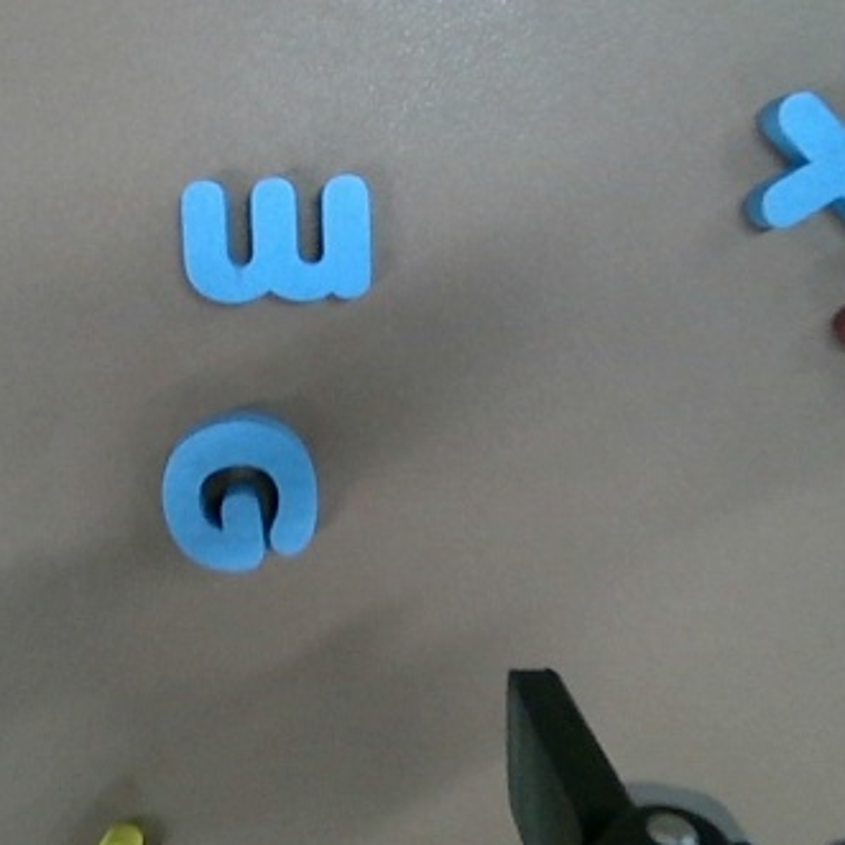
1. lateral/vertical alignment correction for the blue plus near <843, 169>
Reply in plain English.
Approximately 11.7 centimeters right and 8.7 centimeters up.
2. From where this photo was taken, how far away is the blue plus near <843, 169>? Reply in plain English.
Maybe 18.6 centimeters.
